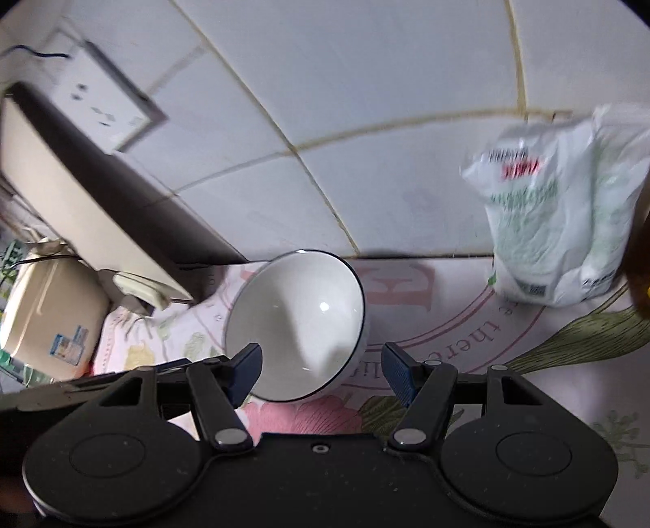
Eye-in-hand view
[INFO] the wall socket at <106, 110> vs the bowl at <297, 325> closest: wall socket
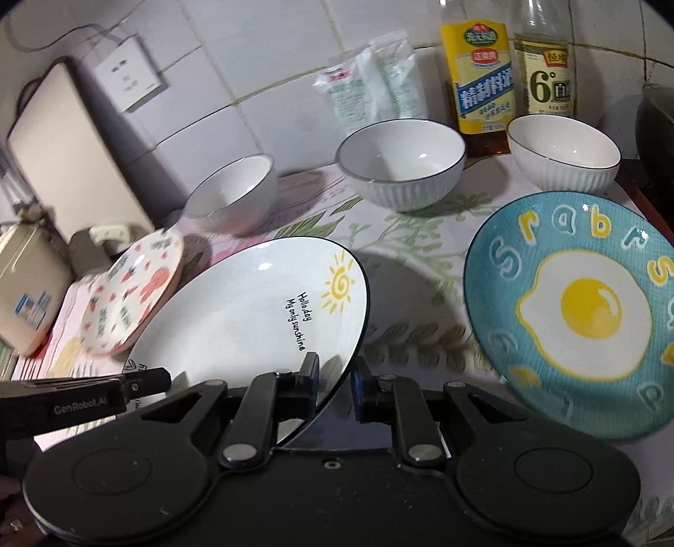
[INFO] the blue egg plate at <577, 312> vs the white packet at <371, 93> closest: blue egg plate
